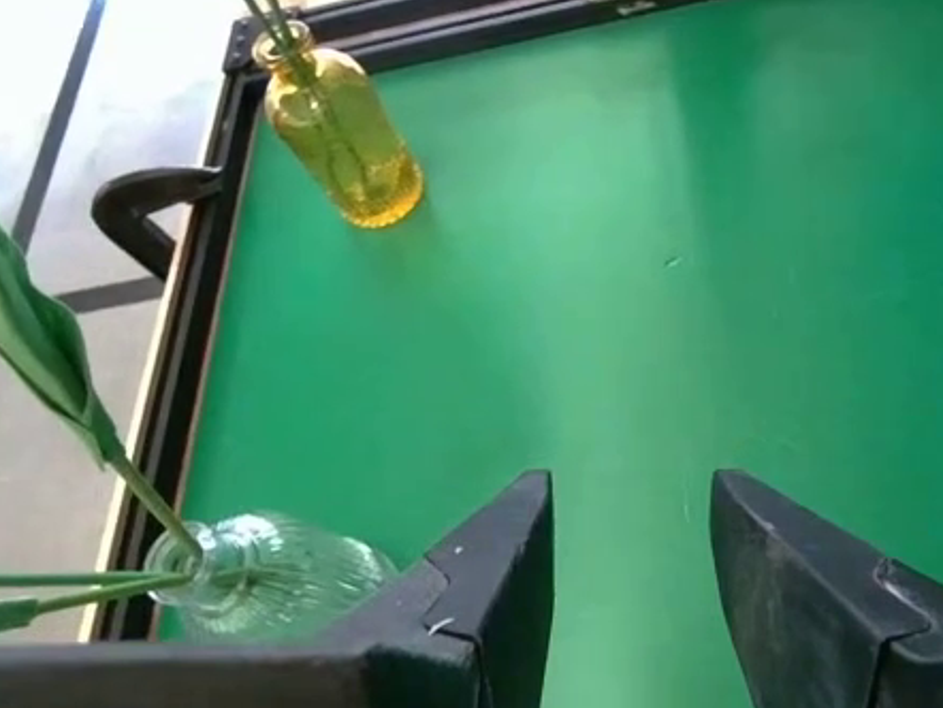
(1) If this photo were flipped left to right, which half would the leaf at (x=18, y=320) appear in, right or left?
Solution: right
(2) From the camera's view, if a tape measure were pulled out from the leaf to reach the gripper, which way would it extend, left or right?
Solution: right
